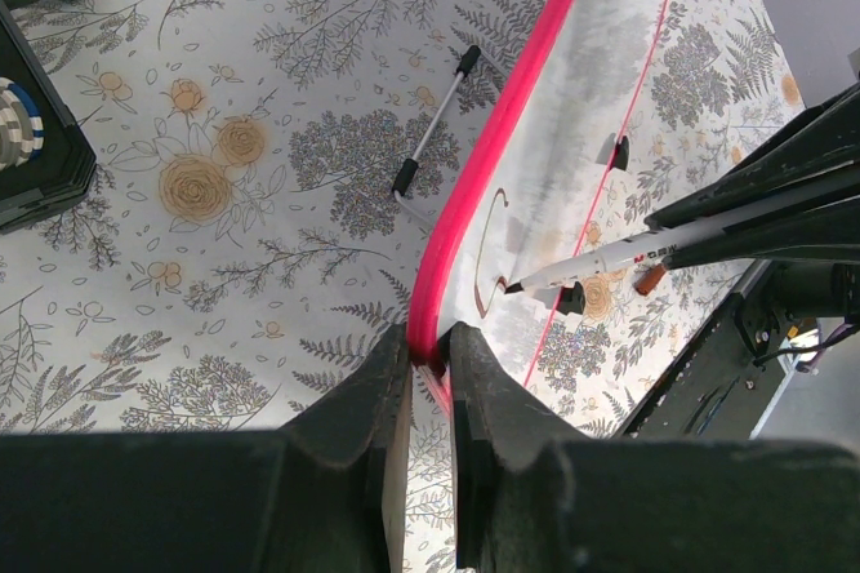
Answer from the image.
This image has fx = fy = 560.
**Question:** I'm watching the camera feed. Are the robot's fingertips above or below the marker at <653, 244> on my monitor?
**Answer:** below

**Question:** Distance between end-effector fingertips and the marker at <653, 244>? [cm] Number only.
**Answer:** 8.8

